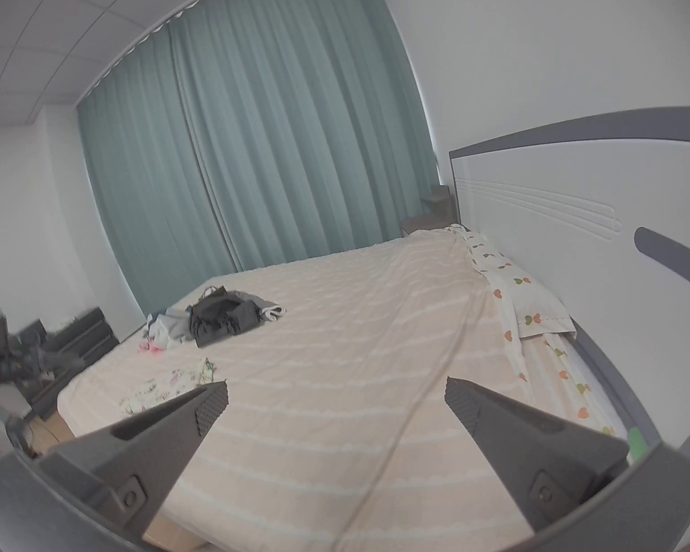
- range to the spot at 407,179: 163 centimetres.
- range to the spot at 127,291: 206 centimetres.
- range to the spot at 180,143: 149 centimetres.
